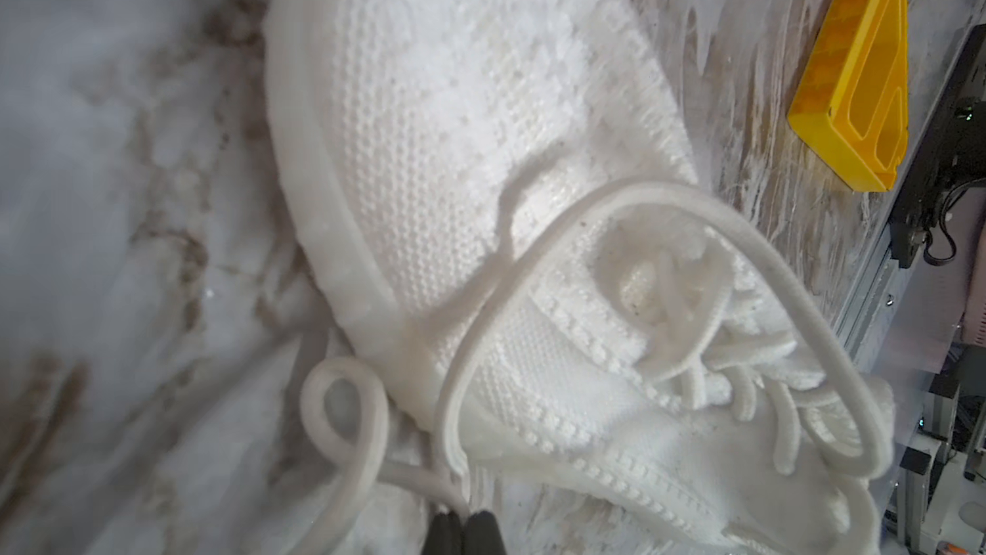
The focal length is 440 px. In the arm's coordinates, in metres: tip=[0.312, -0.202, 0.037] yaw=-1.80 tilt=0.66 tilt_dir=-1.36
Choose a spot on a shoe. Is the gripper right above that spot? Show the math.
Shoe: at (570, 311)
Going straight down, the gripper lands at: (410, 478)
Error right in the image ~ 0.016 m
Error up in the image ~ 0.047 m
Image right, in the arm's axes = (cos(yaw), sin(yaw)) = (cos(-1.80), sin(-1.80)) = (-0.227, -0.974)
Image up, in the arm's axes = (-sin(yaw), cos(yaw)) = (0.974, -0.227)
Move = error right * image right + error up * image up = 0.016 * (-0.227, -0.974) + 0.047 * (0.974, -0.227) = (0.042, -0.026) m
Target = tip + move = (0.312, -0.202) + (0.042, -0.026) = (0.354, -0.228) m
Length of the move = sqrt(0.042**2 + (-0.026)**2) = 0.049 m
Lined up (within 0.02 m)? 0.049 >= 0.02, so no
